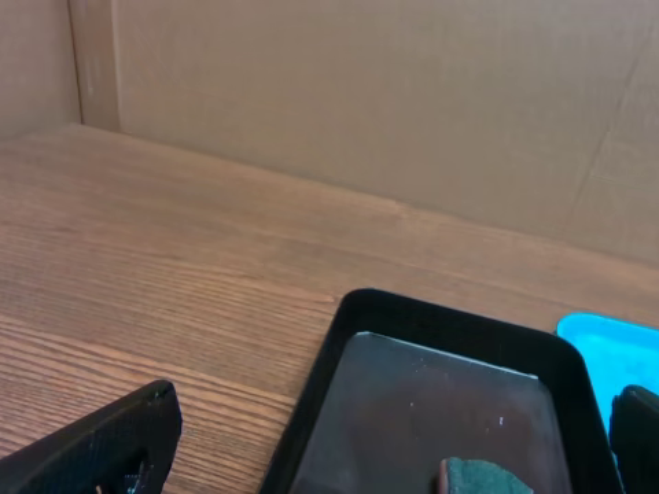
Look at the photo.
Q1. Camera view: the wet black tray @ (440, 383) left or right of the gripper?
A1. right

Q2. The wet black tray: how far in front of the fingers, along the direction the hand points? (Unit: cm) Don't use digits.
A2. nineteen centimetres

